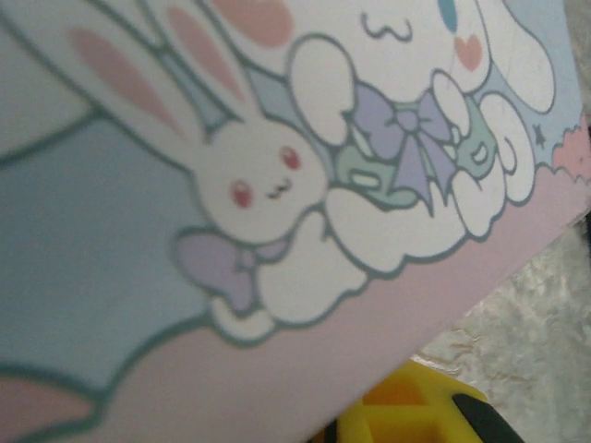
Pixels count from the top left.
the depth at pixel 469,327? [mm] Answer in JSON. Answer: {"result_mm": 191}
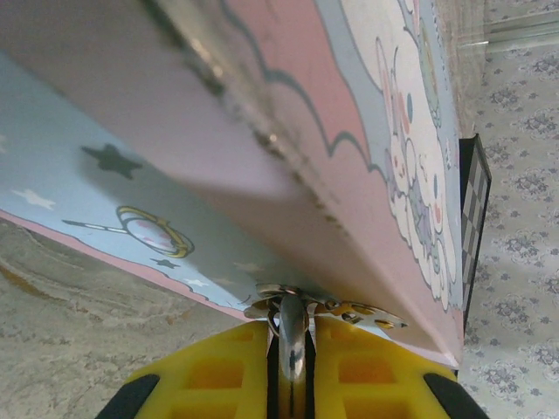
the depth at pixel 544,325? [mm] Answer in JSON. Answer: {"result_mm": 560}
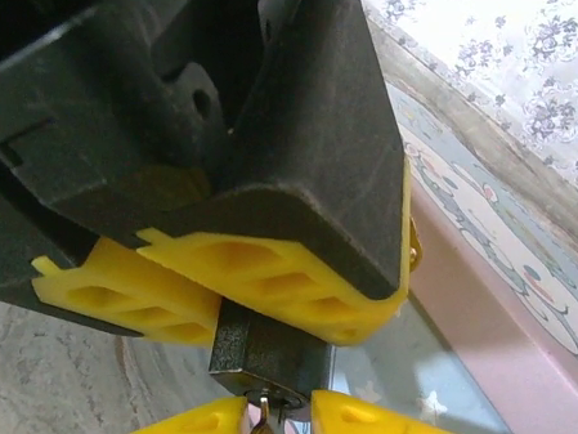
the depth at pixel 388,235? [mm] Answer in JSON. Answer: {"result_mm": 74}
